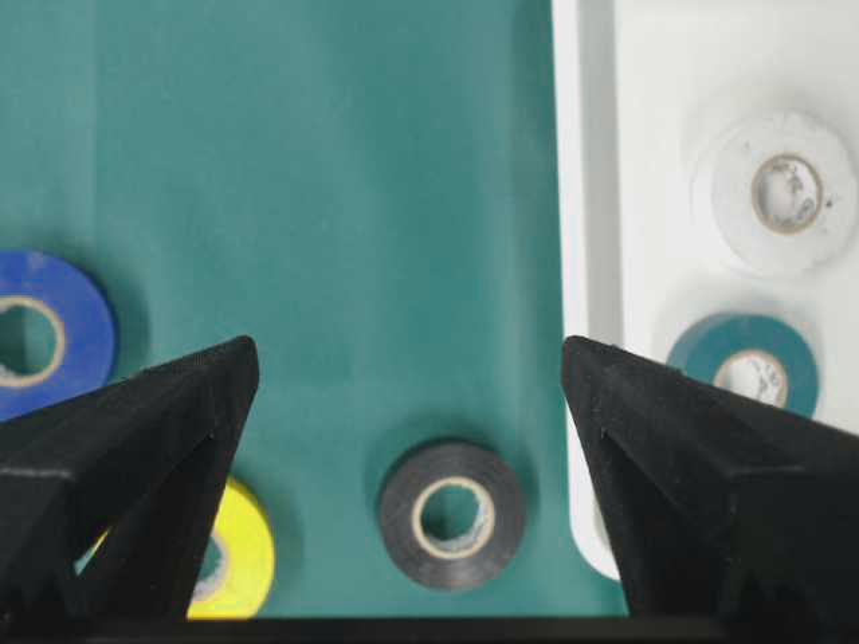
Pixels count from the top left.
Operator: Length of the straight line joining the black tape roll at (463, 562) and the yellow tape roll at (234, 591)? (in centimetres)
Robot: 10.0
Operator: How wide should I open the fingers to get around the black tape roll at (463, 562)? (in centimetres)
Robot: 6.5
